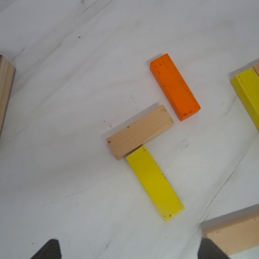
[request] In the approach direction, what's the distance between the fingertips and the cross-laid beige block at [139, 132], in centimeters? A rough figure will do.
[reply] About 15 cm.
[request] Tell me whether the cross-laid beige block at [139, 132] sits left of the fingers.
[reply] No
